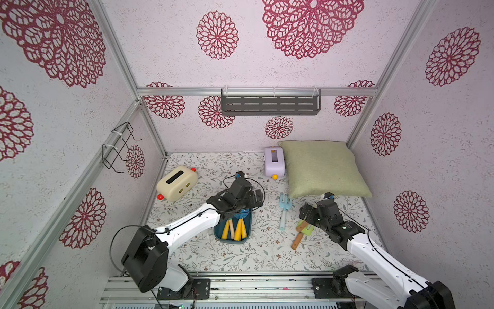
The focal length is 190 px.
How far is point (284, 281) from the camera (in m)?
0.786
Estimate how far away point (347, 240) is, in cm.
56.7
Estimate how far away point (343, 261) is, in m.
0.822
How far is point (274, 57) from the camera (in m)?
0.849
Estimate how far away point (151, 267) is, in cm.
41.3
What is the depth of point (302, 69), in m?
0.893
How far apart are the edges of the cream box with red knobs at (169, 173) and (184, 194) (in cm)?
13.3
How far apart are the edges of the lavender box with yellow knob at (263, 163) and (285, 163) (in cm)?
12.0
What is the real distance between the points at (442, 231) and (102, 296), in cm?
128.1
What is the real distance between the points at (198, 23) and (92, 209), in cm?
81.5
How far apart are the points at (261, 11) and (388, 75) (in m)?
0.633
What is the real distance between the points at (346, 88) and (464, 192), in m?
0.627
